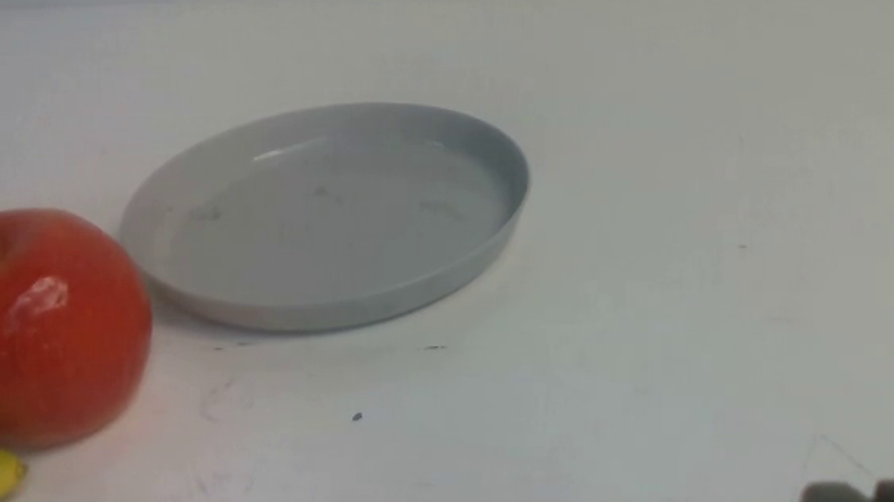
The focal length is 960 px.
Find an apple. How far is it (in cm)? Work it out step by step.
Location: (75, 308)
Edge pixels: (76, 216), (76, 439)
Span in pixels = 439 − 216 = 223 px
Actual span ≈ 7.8 cm
Distance = focal length × actual span / span in pixels = 960 × 7.8 / 223 = 33.6 cm
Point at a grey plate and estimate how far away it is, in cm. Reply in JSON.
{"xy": [337, 215], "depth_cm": 45.2}
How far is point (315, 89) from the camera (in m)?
0.584
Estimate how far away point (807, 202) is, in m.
0.444
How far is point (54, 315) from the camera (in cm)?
31.0
